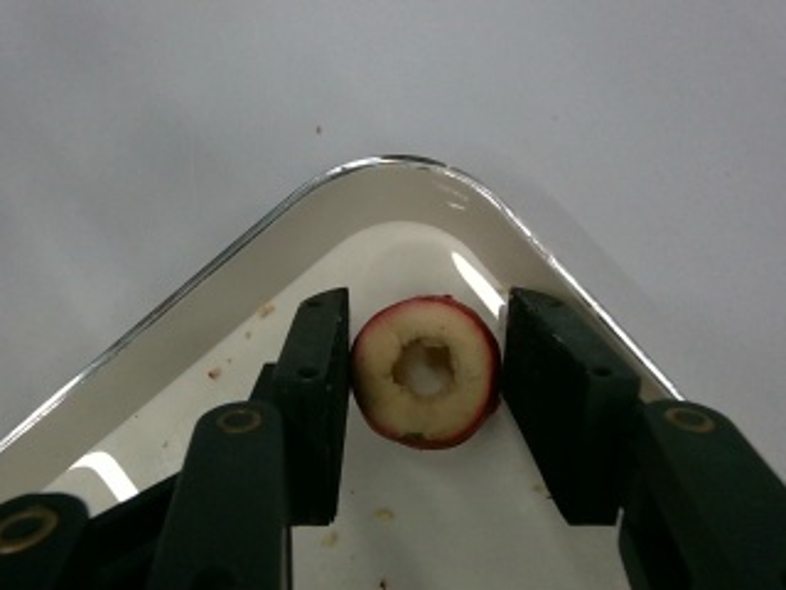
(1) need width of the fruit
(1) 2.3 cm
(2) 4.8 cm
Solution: 1
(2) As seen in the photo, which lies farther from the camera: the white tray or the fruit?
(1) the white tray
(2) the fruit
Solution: 1
